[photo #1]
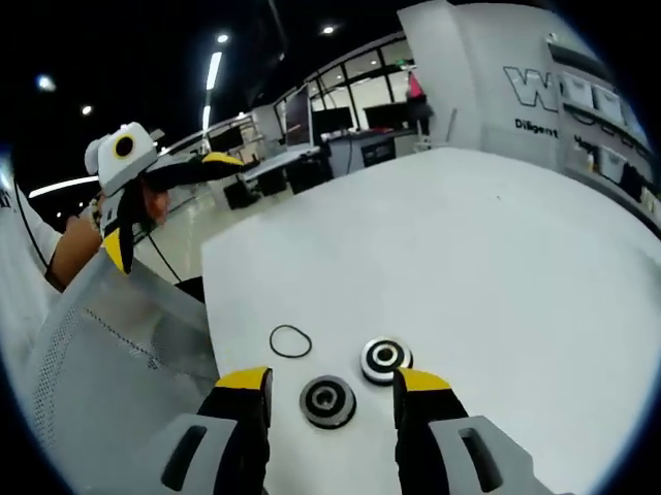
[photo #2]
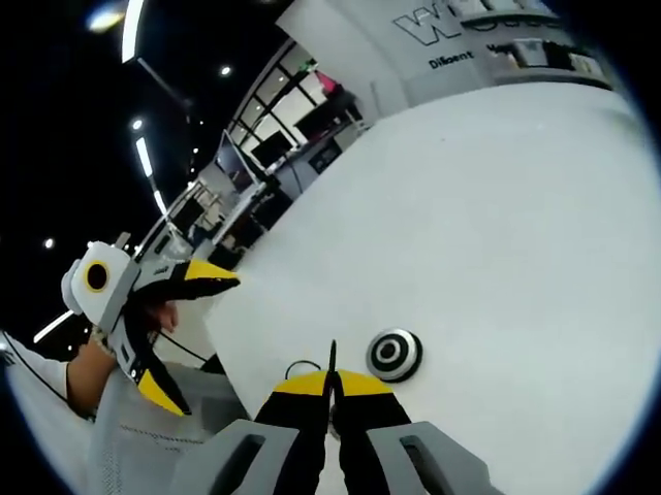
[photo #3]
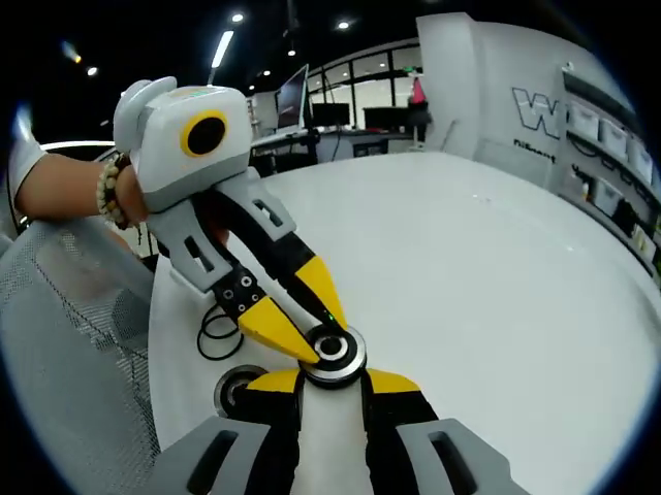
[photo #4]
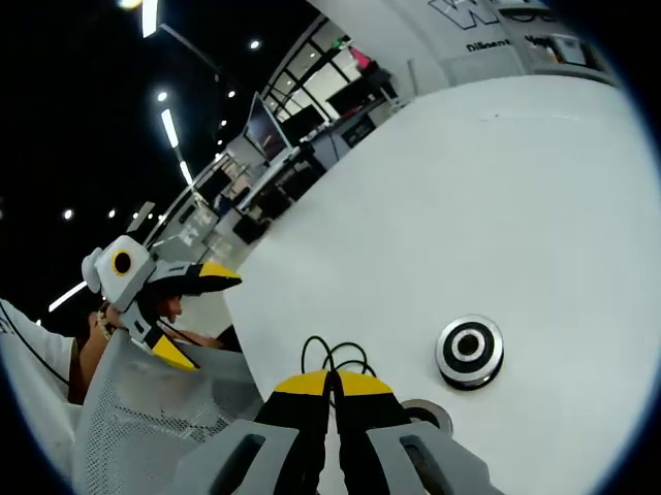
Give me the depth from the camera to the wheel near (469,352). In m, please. 0.10 m
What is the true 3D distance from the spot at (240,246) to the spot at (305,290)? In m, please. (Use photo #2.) 3.61 m
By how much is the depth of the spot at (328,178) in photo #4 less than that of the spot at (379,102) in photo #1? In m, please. 2.23 m
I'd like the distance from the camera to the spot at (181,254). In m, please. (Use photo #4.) 4.04 m
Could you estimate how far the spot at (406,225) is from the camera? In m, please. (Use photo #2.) 0.27 m
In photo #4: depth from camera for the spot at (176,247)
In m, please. 3.97 m
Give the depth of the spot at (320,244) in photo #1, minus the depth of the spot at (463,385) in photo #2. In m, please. 0.25 m
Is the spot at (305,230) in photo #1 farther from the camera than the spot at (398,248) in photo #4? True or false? true
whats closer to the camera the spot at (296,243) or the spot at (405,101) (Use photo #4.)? the spot at (296,243)
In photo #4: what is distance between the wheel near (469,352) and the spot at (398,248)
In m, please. 0.14 m
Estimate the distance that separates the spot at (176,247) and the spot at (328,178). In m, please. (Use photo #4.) 4.88 m
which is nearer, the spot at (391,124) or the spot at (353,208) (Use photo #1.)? the spot at (353,208)
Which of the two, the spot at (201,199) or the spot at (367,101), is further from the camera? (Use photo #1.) the spot at (201,199)
